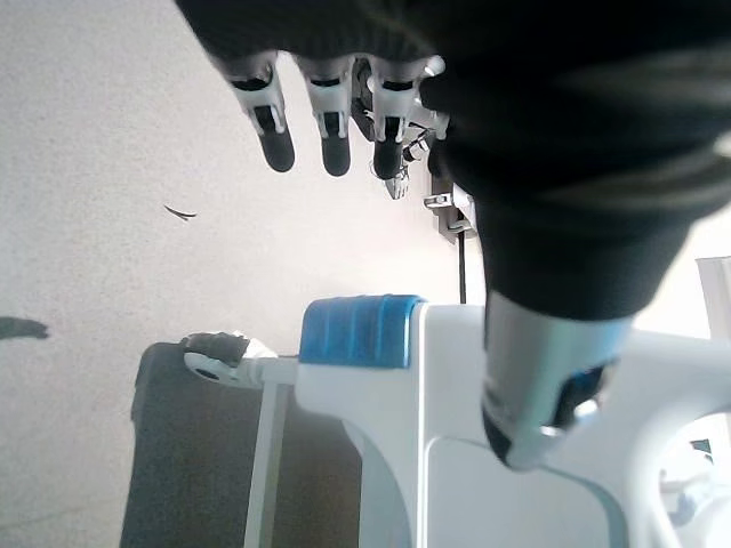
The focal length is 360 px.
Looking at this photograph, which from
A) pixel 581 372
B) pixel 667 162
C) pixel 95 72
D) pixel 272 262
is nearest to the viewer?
pixel 667 162

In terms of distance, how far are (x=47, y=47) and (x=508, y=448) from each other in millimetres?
745

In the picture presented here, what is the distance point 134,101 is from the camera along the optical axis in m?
0.592

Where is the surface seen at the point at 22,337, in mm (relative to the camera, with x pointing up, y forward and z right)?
(-55, 455, -442)

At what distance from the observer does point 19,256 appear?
460 millimetres

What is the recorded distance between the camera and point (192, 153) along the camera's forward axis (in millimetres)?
662

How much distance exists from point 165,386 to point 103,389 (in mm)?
85

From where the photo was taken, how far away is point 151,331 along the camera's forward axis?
58.2 centimetres

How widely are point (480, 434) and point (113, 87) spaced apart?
719mm

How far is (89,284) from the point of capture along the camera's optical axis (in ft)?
1.710

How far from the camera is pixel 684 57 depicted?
0.048 metres

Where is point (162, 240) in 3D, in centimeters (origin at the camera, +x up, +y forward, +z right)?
(9.1, 61.0, -35.3)

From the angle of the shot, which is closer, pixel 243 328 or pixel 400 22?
pixel 400 22

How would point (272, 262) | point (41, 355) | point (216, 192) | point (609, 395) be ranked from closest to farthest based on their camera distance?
point (609, 395) → point (41, 355) → point (216, 192) → point (272, 262)

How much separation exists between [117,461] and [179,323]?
0.220 meters

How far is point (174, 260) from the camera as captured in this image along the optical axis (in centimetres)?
62.4

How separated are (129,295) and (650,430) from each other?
25.52 inches

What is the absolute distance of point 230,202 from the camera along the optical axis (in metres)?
0.714

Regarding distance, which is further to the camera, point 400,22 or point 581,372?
point 581,372

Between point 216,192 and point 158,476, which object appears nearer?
point 158,476

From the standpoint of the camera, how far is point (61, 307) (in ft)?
1.611

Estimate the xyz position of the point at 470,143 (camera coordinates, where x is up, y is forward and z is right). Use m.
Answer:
(0.029, 0.069, 0.019)
